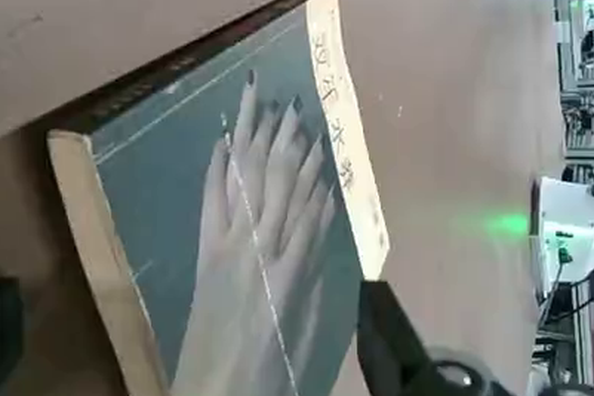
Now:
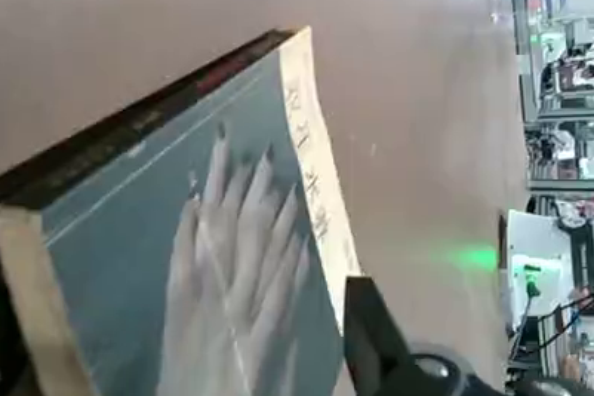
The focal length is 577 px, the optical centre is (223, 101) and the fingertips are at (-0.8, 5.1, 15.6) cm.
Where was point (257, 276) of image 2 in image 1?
[284, 213]
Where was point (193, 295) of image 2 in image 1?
[225, 224]
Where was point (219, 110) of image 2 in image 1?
[249, 58]
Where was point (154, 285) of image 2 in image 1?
[189, 213]
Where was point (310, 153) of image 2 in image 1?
[336, 106]
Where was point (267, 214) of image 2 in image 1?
[294, 158]
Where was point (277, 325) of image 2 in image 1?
[303, 261]
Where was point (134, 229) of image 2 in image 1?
[170, 159]
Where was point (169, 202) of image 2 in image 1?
[202, 139]
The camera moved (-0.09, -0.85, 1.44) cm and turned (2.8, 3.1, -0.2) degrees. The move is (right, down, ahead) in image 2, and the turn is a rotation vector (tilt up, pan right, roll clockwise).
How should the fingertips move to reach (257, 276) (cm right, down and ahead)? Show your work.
Same point in image 1: (284, 213)
Lens distortion: small
Corrected for the turn = (284, 213) rotated by (-2.8, -3.1, 0.2) degrees = (253, 242)
Disparity in y = 242 − 276 = -34 px
Pixels from centre = 242 − 101 = 141 px
Depth = (focal length × move down − pixels from centre × move ahead) ÷ disparity = (577 × (-0.85) − 141 × 1.44) ÷ (-34) = (-490.45 − 203.04) ÷ (-34) = -693.49 ÷ (-34) = 20.4 cm
Right of the camera = (x − centre x) × depth ÷ focal length = (257 − 223) × 20.4 ÷ 577 = 1.2 cm
Down from the camera = (y − centre y) × depth ÷ focal length = (276 − 101) × 20.4 ÷ 577 = 6.2 cm
From the fingertips = (right, down, depth) − fingertips = (1.2, 6.2, 20.4) − (-0.8, 5.1, 15.6) = (2.0, 1.1, 4.8) cm
If I closed now, would that point be between the fingertips? no
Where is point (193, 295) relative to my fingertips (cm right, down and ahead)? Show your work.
Same point in image 1: (225, 224)
Lens distortion: small
Corrected for the turn = (225, 224) rotated by (-2.8, -3.1, 0.2) degrees = (193, 254)
Disparity in y = 254 − 295 = -41 px
Pixels from centre = 254 − 101 = 153 px
Depth = (focal length × move down − pixels from centre × move ahead) ÷ disparity = (577 × (-0.85) − 153 × 1.44) ÷ (-41) = (-490.45 − 220.32) ÷ (-41) = -710.77 ÷ (-41) = 17.3 cm
Right of the camera = (x − centre x) × depth ÷ focal length = (193 − 223) × 17.3 ÷ 577 = -0.9 cm
Down from the camera = (y − centre y) × depth ÷ focal length = (295 − 101) × 17.3 ÷ 577 = 5.8 cm
From the fingertips = (right, down, depth) − fingertips = (-0.9, 5.8, 17.3) − (-0.8, 5.1, 15.6) = (-0.1, 0.7, 1.7) cm
If I closed now, would that point be between the fingertips? no
